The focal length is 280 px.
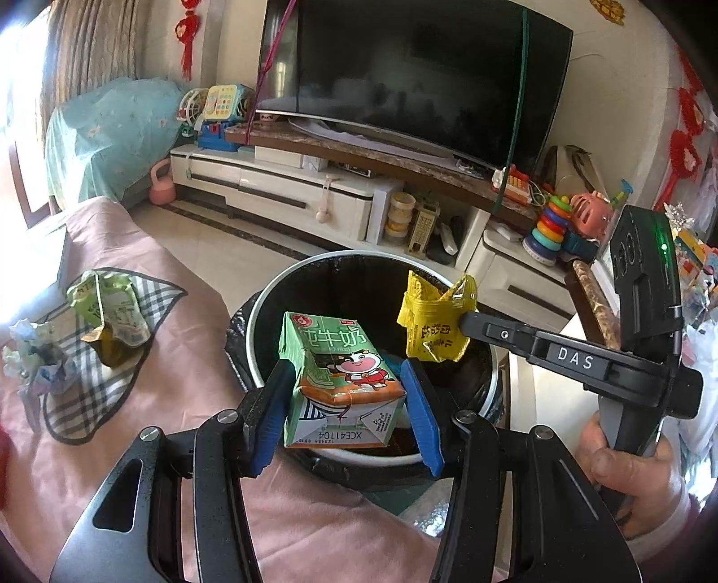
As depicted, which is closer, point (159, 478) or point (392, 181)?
point (159, 478)

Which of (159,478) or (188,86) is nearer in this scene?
(159,478)

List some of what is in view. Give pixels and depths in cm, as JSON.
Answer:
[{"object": "large television", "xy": [413, 76], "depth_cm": 76.9}, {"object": "white TV cabinet", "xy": [278, 189], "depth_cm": 103.7}, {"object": "crumpled green pouch", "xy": [112, 314], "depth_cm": 17.4}, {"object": "round black-lined trash bin", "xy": [287, 274], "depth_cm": 24.3}, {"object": "green milk carton", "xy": [341, 381], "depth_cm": 11.3}, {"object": "pink-covered sofa", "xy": [168, 381], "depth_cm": 16.9}]

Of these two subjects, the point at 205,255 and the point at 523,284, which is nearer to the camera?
the point at 523,284

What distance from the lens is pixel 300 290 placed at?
0.849 feet

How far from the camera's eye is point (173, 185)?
1.272 meters

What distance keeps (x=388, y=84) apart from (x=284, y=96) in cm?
48.6

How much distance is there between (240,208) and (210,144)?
0.399 meters

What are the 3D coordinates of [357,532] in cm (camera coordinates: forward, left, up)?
(11.9, -0.8, -14.1)

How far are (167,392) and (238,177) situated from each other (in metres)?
1.144

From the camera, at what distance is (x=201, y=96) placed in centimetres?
104.6

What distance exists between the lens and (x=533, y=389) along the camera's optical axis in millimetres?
646

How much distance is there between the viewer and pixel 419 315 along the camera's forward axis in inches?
7.25

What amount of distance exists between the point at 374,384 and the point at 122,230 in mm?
436

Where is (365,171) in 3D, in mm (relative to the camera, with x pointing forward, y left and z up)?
(1003, -79, 477)

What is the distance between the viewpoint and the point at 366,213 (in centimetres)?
96.6

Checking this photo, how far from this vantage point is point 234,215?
1.248m

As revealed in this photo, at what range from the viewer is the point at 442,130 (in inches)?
33.89
